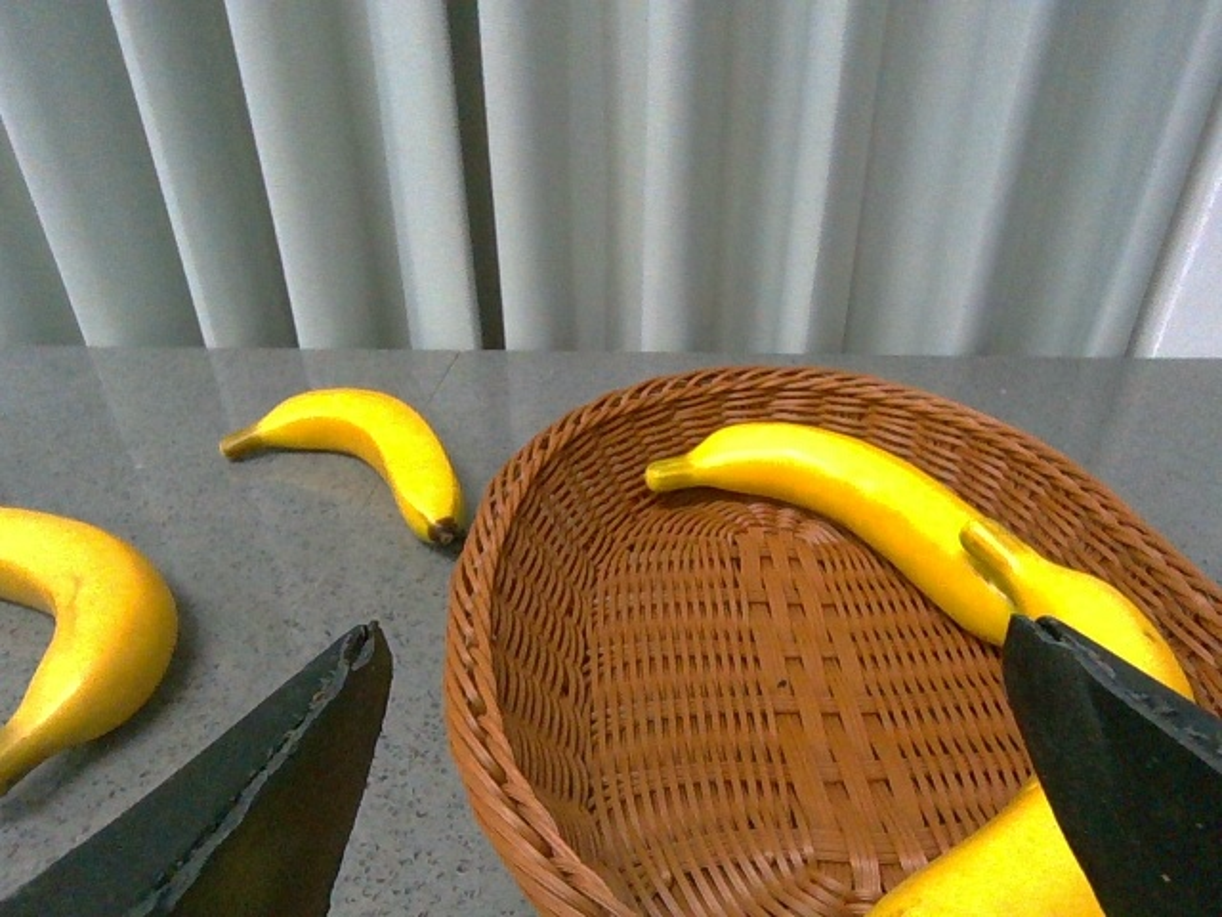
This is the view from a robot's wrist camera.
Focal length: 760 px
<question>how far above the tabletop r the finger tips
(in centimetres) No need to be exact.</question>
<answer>16</answer>
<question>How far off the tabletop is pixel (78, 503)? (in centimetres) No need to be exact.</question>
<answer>0</answer>
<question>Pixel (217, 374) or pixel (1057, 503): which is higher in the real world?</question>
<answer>pixel (1057, 503)</answer>
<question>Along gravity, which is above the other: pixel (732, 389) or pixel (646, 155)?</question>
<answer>pixel (646, 155)</answer>
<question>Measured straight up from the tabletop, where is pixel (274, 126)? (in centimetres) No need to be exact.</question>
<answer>17</answer>
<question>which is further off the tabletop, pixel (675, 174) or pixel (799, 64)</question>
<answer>pixel (799, 64)</answer>
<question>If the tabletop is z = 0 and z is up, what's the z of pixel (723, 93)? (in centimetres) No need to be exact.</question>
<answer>19</answer>
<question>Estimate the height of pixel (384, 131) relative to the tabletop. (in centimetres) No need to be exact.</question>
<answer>16</answer>
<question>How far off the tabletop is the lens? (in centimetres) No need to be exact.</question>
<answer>23</answer>
